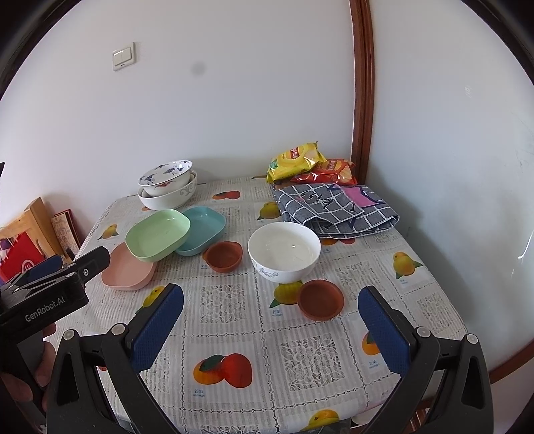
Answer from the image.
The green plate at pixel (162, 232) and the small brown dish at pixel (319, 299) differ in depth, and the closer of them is the small brown dish.
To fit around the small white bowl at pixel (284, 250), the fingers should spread 12 cm.
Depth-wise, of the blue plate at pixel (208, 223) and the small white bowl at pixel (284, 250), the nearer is the small white bowl.
